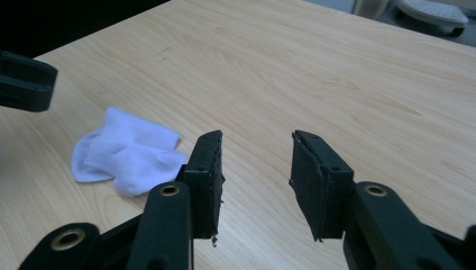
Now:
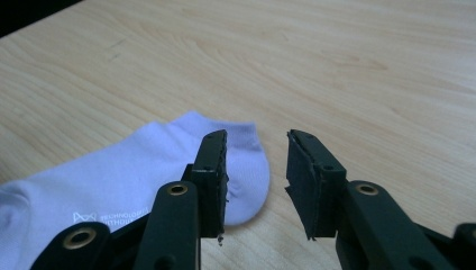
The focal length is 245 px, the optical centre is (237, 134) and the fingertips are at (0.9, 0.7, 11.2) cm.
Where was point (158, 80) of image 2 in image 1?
[193, 79]
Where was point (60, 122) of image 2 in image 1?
[125, 100]
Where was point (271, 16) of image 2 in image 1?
[282, 40]
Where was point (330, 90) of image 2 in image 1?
[313, 99]
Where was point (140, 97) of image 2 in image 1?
[180, 89]
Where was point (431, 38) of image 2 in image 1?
[400, 70]
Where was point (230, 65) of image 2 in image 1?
[245, 74]
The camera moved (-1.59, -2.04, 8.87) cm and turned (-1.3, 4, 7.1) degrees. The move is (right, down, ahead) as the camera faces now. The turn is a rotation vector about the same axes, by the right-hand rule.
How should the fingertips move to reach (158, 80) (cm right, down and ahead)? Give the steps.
Match in image 1: (193, 79)
Lens distortion: small
Corrected for the turn = (193, 79) rotated by (1.3, -4, -7.1) degrees = (168, 79)
Disparity in x = 168 - 158 = 10 px
Pixels from centre = 168 - 237 = -69 px
Depth = (focal length * move right - pixels from centre * move ahead) / disparity = (245 * (-1.59) - (-69) * 8.87) / 10 = (-389.55 - (-612.03)) / 10 = 222.48 / 10 = 22.2 cm
Right of the camera = (x - centre x) * depth / focal length = (158 - 237) * 22.2 / 245 = -7.2 cm
Down from the camera = (y - centre y) * depth / focal length = (80 - 134) * 22.2 / 245 = -4.9 cm
From the fingertips = (right, down, depth) - fingertips = (-7.2, -4.9, 22.2) - (0.9, 0.7, 11.2) = (-8.1, -5.6, 11.0) cm
Between the fingers? no
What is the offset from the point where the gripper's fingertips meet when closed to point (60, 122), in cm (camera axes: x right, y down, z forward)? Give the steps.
Match in image 1: (125, 100)
Lens distortion: small
Corrected for the turn = (125, 100) rotated by (1.3, -4, -7.1) degrees = (99, 109)
Disparity in x = 99 - 60 = 39 px
Pixels from centre = 99 - 237 = -138 px
Depth = (focal length * move right - pixels from centre * move ahead) / disparity = (245 * (-1.59) - (-138) * 8.87) / 39 = (-389.55 - (-1224.06)) / 39 = 834.51 / 39 = 21.4 cm
Right of the camera ~ -15.7 cm
Down from the camera ~ -1.1 cm
From the fingertips = (right, down, depth) - fingertips = (-15.7, -1.1, 21.4) - (0.9, 0.7, 11.2) = (-16.6, -1.8, 10.2) cm
Between the fingers? no
